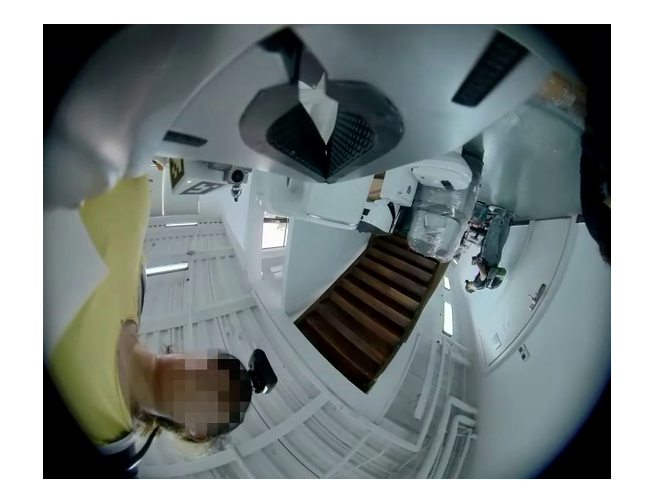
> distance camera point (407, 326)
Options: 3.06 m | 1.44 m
1.44 m
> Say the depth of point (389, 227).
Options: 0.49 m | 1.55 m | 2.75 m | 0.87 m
1.55 m
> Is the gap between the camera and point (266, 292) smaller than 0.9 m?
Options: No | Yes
No
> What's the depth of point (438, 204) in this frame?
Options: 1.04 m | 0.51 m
1.04 m
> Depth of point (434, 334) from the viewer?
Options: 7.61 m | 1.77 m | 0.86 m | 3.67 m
1.77 m
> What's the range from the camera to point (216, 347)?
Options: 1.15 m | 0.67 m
1.15 m
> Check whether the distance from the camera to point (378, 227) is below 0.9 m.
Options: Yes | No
No
